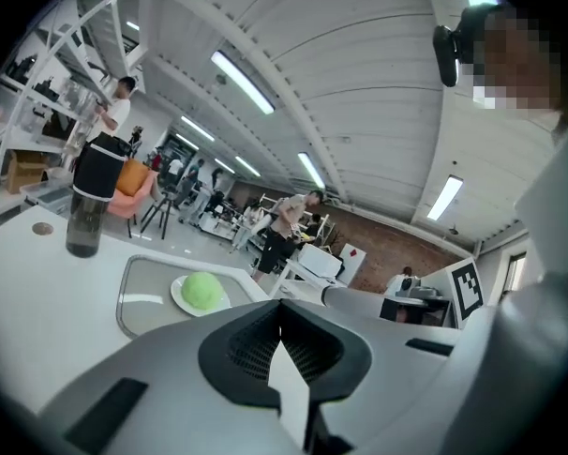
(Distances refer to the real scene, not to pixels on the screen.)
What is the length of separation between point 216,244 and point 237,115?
3.167 meters

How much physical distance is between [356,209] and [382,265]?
160.2 cm

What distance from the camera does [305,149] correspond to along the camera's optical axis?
120.30 inches

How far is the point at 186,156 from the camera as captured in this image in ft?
14.789

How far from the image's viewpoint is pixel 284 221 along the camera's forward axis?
1908mm

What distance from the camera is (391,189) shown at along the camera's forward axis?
259.0 centimetres

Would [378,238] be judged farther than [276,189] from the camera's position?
No

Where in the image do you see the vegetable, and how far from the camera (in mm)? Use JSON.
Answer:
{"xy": [201, 290], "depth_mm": 267}

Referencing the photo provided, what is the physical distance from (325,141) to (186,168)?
491.0cm

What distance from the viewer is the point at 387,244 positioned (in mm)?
3151

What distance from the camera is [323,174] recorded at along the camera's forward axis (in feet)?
11.800

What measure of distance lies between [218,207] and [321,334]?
13.084ft

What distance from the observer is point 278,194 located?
514.6 centimetres

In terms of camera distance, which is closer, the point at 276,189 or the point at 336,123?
the point at 336,123

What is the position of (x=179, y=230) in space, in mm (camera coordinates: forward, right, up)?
(2496, -2126, -58)

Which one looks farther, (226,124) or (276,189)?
(276,189)

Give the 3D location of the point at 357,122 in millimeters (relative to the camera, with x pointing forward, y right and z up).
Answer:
(1690, 1097, 1551)

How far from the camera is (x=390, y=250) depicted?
3067 mm
